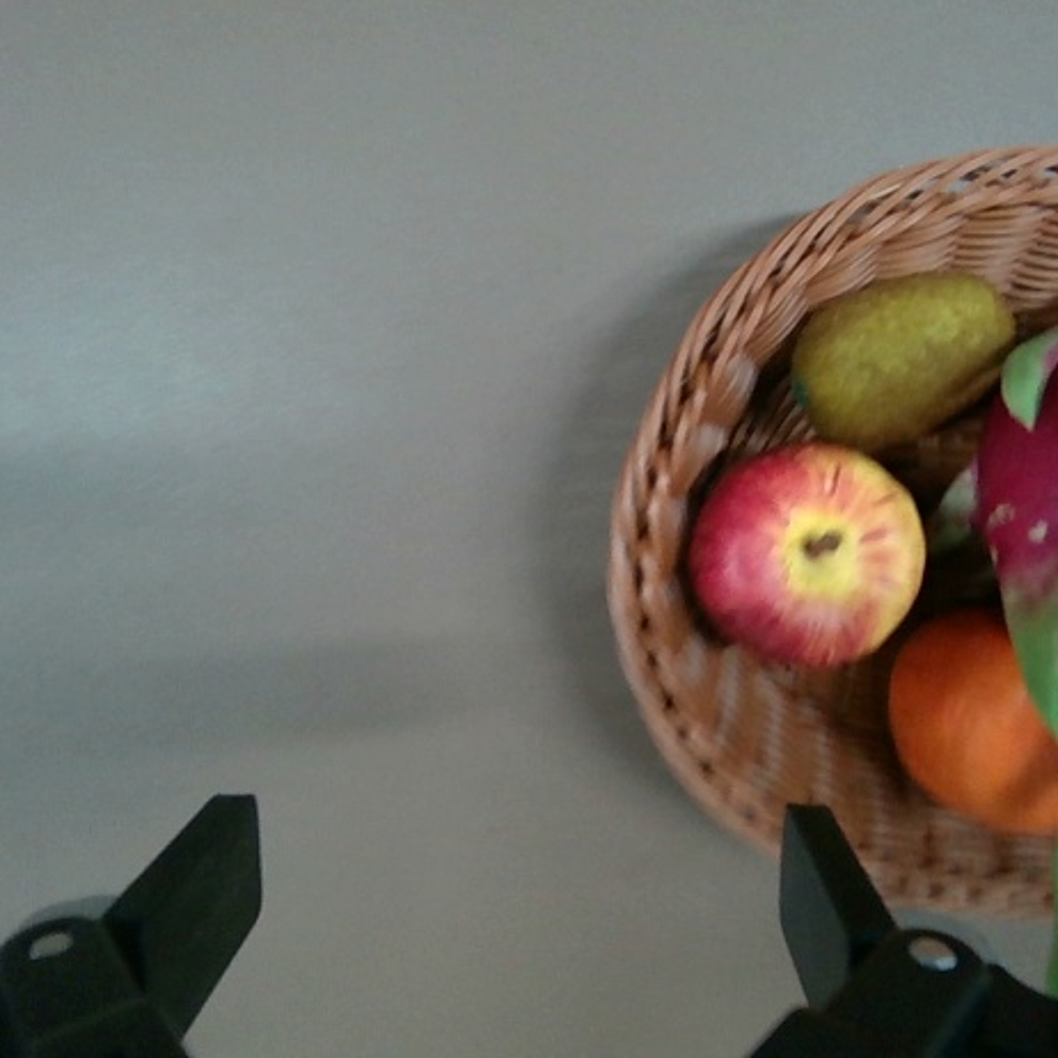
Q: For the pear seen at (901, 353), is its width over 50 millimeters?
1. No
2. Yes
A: 2. Yes
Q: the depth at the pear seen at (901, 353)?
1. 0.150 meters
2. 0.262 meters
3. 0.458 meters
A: 2. 0.262 meters
